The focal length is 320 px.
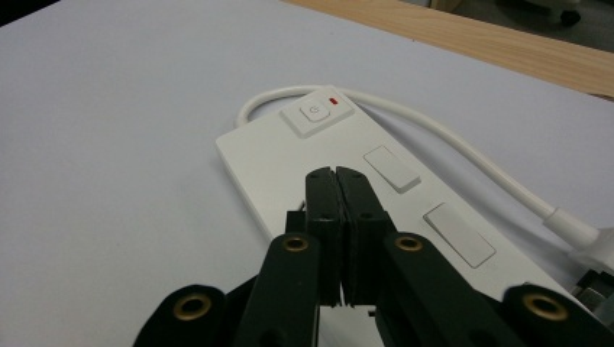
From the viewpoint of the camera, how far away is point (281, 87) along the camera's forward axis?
24.1cm

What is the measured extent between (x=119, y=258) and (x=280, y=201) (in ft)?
0.32

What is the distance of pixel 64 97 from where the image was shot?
27.0cm

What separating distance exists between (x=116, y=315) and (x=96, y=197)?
0.08m

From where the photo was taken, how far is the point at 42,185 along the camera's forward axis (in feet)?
0.69

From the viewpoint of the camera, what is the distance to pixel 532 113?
0.21 metres

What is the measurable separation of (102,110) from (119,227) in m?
0.12

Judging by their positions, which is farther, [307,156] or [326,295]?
[307,156]

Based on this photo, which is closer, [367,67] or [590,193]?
[590,193]

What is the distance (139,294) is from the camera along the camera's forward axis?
161mm

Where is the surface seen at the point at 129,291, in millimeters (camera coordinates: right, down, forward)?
(-92, 62, 163)

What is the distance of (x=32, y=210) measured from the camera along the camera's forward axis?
7.85 inches

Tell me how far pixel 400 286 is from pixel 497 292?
87 millimetres

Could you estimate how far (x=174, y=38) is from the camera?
313mm

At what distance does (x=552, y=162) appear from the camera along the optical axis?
0.19 m

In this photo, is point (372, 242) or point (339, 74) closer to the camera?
point (372, 242)

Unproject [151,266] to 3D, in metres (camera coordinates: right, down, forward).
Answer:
(-0.084, 0.051, 0.170)
